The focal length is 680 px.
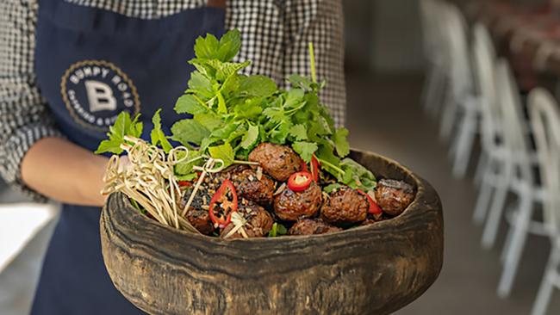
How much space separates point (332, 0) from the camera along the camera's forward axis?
1138 mm

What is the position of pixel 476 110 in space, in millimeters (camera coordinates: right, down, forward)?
(1221, -293, 4238)

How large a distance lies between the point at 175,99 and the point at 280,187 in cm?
53

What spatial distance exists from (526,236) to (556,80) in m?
1.96

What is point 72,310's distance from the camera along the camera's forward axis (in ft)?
3.85

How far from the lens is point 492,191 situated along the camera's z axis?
151 inches

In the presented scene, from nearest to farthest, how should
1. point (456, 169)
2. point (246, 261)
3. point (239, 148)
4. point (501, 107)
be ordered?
point (246, 261), point (239, 148), point (501, 107), point (456, 169)

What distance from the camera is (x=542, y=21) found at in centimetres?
489

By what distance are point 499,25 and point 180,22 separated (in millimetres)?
4501

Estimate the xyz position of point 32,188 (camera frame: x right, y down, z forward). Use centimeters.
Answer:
(-41, 5, 114)

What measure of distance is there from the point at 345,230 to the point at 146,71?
0.64 m

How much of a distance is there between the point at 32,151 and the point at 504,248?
2.68 metres

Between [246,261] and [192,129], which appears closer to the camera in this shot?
[246,261]

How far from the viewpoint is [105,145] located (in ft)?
2.14

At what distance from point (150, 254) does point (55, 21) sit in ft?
2.31

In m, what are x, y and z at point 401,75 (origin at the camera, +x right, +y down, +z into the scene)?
(1.35, -0.91, 7.54)

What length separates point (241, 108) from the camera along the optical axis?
625mm

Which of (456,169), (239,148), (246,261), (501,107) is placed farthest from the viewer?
(456,169)

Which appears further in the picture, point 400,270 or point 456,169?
point 456,169

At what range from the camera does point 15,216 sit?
2.71 m

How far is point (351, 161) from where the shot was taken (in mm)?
713

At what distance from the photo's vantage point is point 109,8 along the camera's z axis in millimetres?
1102

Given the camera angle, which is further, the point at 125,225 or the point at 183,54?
the point at 183,54
